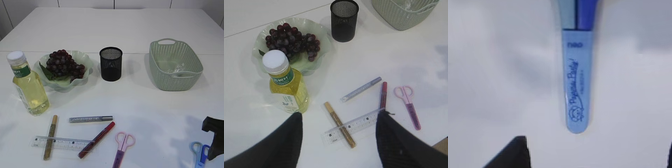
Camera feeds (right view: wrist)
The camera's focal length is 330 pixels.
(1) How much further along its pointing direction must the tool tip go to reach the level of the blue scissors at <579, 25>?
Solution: 8.3 cm.
